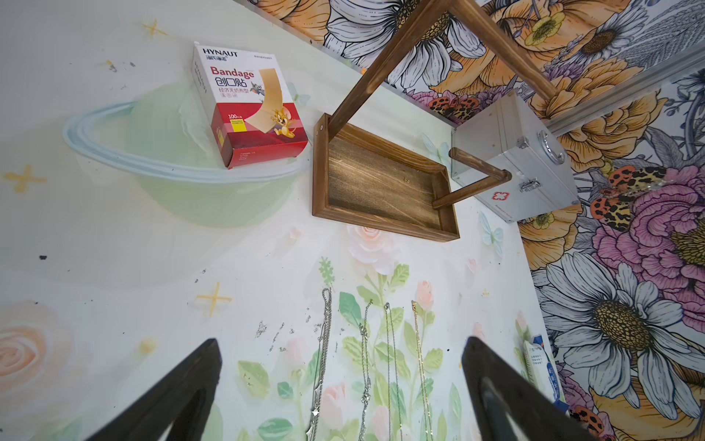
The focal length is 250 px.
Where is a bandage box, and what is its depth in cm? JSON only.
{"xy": [243, 90], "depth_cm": 30.8}
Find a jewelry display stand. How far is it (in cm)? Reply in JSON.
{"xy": [380, 187], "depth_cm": 45.2}
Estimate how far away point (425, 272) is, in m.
0.455
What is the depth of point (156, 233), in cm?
25.4
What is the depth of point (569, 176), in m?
0.584
